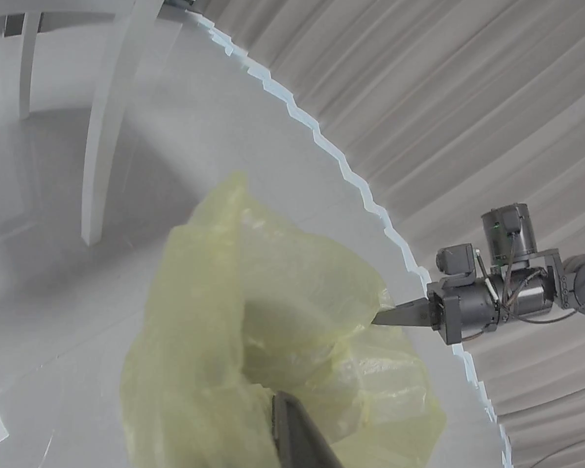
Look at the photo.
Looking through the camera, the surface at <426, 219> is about one hundred seventeen centimetres away.
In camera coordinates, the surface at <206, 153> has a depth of sixty-seven centimetres.
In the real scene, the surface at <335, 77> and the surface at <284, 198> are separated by eighty-three centimetres, point to point.
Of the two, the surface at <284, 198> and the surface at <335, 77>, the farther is the surface at <335, 77>.
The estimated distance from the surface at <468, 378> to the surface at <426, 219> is ninety-two centimetres.
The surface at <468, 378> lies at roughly one hundred thirteen centimetres from the camera.
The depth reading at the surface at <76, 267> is thirty-one centimetres.
